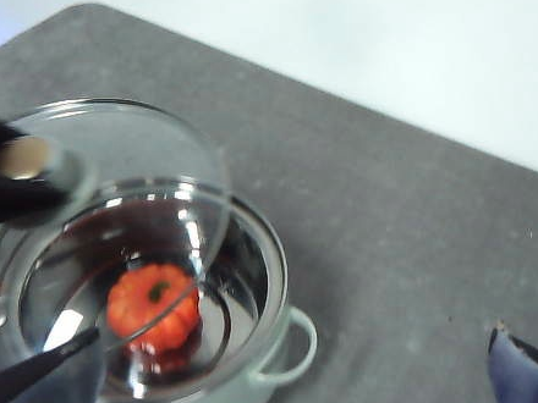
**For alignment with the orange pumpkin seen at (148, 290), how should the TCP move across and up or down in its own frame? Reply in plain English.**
The in-plane displacement from the gripper axis to the orange pumpkin seen at (148, 290) amounts to 13.0 cm to the left and 14.6 cm down.

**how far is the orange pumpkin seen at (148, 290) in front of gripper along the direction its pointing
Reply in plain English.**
The remaining forward travel before the fingers are even with the orange pumpkin seen at (148, 290) is 31.8 cm.

